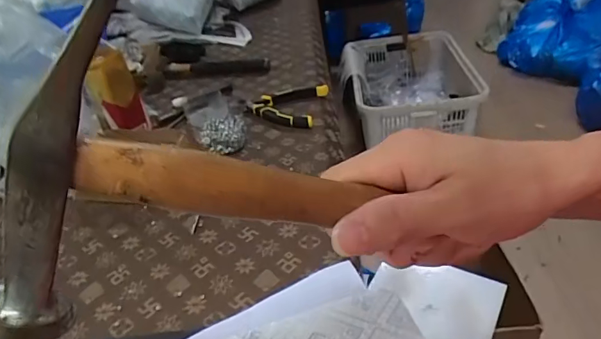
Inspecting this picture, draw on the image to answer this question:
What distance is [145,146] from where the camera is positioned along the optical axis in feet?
0.55

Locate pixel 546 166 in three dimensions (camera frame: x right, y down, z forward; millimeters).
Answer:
(131, -2, 239)

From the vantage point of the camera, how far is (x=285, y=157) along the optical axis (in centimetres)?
61.0

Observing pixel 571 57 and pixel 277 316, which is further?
pixel 571 57

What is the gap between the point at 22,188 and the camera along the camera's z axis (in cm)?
14.5

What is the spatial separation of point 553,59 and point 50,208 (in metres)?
2.49

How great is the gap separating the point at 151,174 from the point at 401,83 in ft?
6.31

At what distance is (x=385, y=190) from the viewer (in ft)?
0.75

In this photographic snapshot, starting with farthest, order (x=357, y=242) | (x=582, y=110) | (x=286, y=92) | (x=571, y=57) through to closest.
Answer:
1. (x=571, y=57)
2. (x=582, y=110)
3. (x=286, y=92)
4. (x=357, y=242)

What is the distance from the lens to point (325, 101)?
740 millimetres

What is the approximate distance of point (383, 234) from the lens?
209 millimetres

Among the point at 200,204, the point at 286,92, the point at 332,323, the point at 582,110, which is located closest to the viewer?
the point at 200,204

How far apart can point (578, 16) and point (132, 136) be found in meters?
2.38

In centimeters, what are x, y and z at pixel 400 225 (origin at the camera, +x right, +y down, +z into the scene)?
(4.6, 2.6, 20.8)

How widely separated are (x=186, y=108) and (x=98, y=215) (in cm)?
24.0

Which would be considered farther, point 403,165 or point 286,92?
point 286,92

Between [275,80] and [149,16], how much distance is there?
0.44 meters

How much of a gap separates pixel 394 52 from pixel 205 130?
1.45 meters

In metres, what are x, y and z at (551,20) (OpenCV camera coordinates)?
(1.305, -0.772, 2.326)

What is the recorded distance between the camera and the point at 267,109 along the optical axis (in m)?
0.69

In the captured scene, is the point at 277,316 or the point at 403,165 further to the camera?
the point at 277,316

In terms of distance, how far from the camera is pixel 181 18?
1.00 m

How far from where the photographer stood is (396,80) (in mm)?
1970
